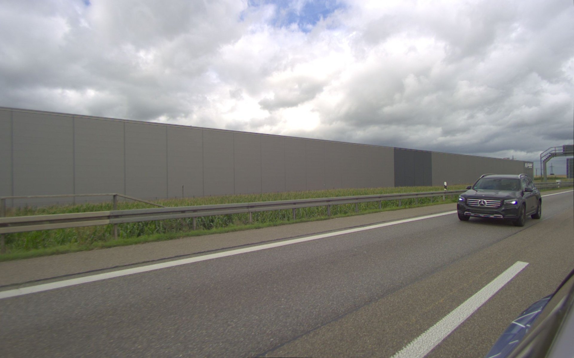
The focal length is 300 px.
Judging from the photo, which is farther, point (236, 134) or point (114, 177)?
point (236, 134)

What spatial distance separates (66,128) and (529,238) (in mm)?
58108

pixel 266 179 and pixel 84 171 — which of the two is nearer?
pixel 84 171

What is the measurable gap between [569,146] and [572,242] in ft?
184

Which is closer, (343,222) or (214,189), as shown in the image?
(343,222)

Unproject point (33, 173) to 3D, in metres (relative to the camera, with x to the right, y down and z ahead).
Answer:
(-37.91, -0.25, 45.08)

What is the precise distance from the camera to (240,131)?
67891 millimetres

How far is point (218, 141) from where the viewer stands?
64282 millimetres

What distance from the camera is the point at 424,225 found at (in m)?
9.15

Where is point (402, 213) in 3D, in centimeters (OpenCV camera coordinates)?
(500, 154, 1247)

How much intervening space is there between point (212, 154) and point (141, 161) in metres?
14.2

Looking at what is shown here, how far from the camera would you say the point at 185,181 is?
196 ft

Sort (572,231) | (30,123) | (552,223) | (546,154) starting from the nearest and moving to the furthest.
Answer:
(572,231), (552,223), (30,123), (546,154)

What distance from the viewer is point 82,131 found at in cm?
4901

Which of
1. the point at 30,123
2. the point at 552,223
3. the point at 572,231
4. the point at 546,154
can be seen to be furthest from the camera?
the point at 546,154

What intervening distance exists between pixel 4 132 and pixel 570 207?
62377mm

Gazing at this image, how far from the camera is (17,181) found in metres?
43.9

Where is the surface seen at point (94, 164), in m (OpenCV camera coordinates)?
(-31.73, -1.81, 50.02)

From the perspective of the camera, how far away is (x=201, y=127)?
62.0 m

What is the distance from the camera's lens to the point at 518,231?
8359mm

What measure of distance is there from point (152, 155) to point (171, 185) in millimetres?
6421

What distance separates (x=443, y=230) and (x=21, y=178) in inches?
2219

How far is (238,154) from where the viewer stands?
67193 mm
